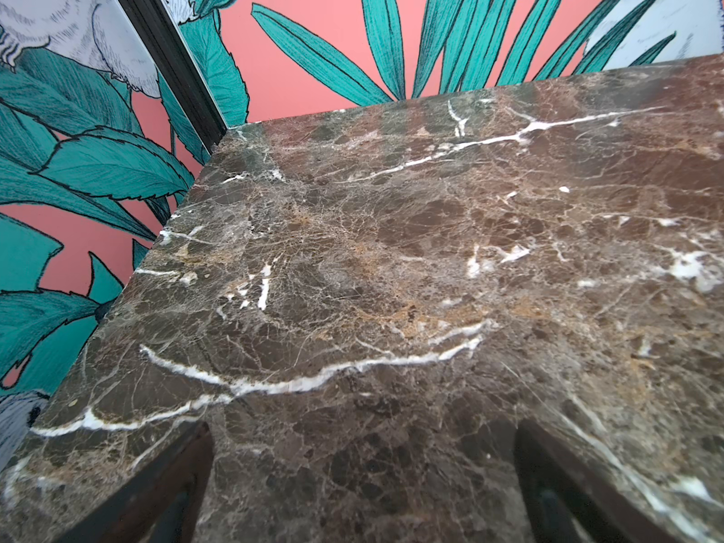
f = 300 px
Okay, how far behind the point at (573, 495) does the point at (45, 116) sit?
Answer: Close to 18.2 cm.
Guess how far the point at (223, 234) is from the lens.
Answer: 27.3 cm from the camera.
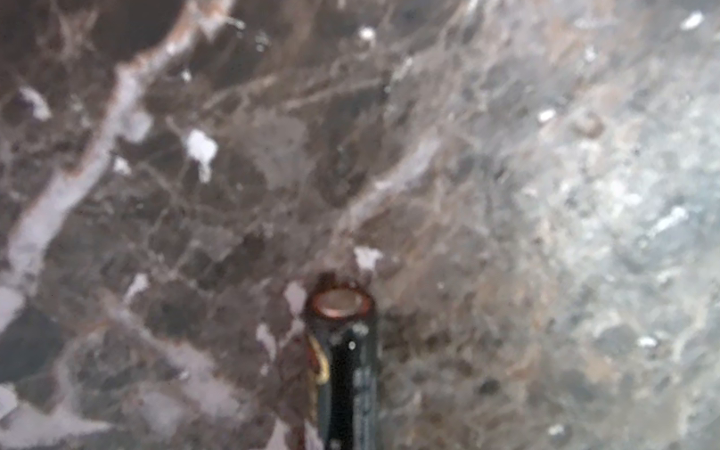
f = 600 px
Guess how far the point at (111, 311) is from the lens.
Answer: 9.1 cm from the camera.
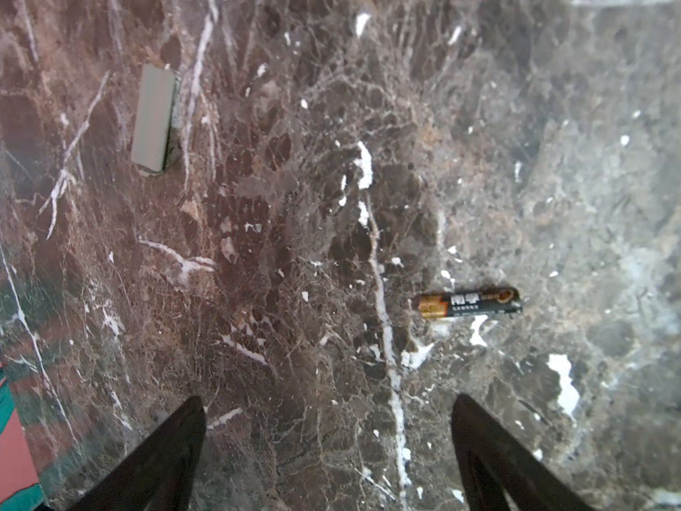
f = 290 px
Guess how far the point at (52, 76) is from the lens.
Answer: 19.2 cm from the camera.
